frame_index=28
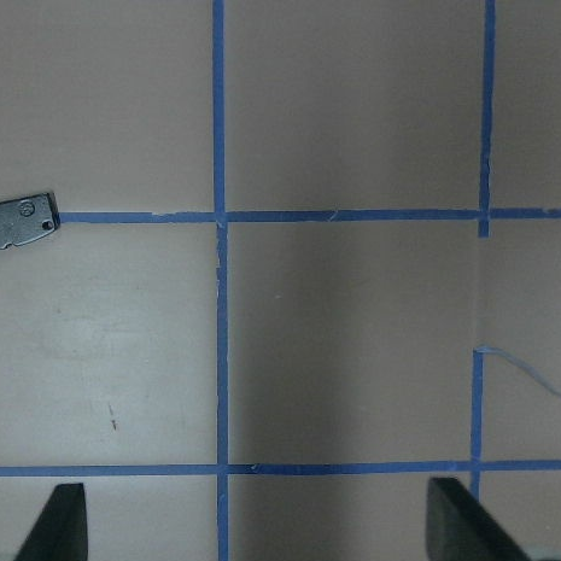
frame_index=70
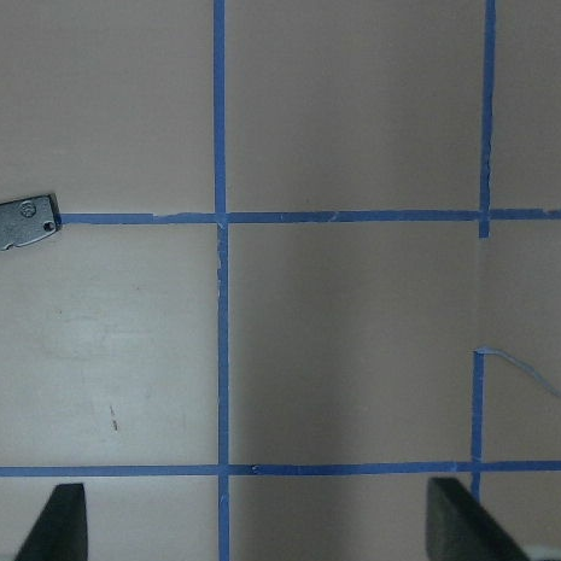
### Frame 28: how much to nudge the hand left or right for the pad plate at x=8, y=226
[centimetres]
Left 19.7 cm

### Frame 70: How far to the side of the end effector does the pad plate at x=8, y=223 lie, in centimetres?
Left 19.8 cm

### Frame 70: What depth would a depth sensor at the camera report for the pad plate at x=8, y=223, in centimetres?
50.7 cm

